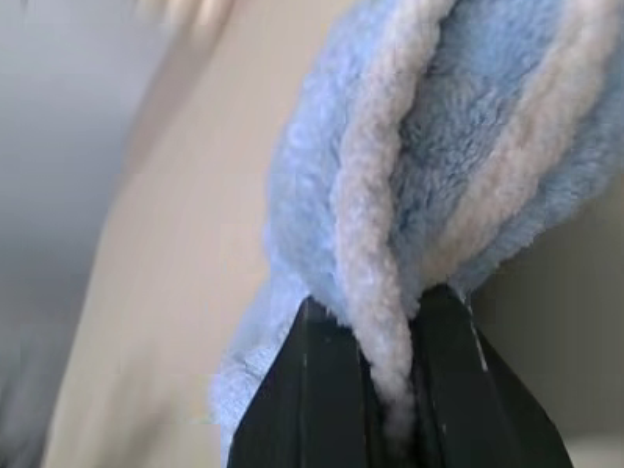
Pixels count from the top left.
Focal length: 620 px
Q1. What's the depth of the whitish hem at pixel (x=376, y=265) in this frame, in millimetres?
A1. 67 millimetres

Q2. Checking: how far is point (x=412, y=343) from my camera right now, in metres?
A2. 0.068 metres

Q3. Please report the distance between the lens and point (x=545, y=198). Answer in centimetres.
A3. 7.7 centimetres

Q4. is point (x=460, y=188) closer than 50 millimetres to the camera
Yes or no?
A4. no

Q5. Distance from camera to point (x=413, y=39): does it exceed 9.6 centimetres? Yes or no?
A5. no

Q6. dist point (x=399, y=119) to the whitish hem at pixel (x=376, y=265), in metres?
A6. 0.017 metres

